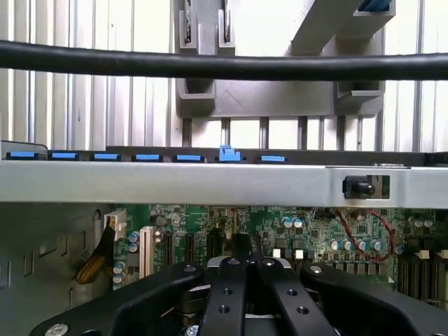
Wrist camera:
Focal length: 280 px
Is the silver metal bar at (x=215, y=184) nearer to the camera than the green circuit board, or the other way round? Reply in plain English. The silver metal bar is closer to the camera.
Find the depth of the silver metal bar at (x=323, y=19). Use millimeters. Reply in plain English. The silver metal bar at (x=323, y=19) sits about 217 mm away.
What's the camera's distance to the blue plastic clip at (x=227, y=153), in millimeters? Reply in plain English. That's 148 mm.
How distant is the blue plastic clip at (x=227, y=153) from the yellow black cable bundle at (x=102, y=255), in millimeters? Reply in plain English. 127 mm or so.
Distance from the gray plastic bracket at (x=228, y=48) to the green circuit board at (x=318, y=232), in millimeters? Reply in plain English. I'd say 193 mm.
